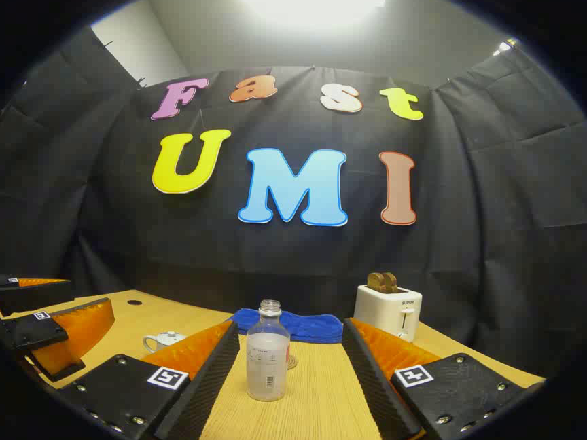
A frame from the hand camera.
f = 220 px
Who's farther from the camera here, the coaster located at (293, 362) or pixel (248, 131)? pixel (248, 131)
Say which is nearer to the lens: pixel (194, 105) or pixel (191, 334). pixel (191, 334)
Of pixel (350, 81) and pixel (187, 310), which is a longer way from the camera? pixel (350, 81)
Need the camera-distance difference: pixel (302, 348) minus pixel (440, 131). -12.4in
